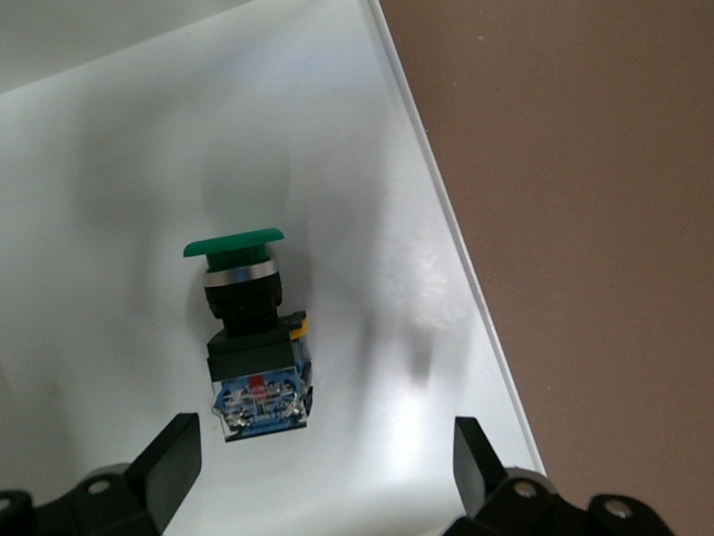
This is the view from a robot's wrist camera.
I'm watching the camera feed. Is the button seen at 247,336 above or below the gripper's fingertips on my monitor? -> The button seen at 247,336 appears above the gripper's fingertips in the camera image.
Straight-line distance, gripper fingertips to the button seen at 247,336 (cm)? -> About 4.7 cm from the button seen at 247,336.
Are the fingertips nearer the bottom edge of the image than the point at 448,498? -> No.
